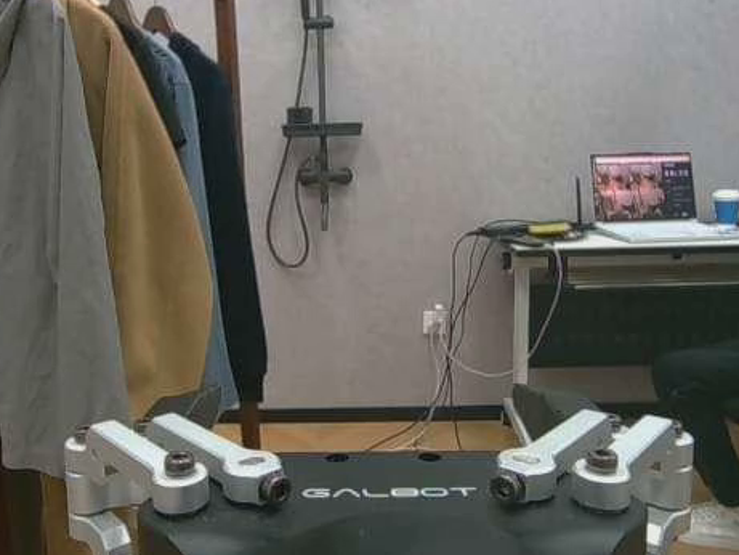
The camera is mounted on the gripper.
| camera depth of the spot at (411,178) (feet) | 7.4 |
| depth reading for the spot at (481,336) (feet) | 7.8 |
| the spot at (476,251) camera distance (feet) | 7.6 |
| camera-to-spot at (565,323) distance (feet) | 7.1 |
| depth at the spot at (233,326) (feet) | 3.7 |
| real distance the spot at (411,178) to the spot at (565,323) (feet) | 2.4 |
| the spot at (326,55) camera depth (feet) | 7.1 |
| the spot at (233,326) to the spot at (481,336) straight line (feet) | 4.7 |
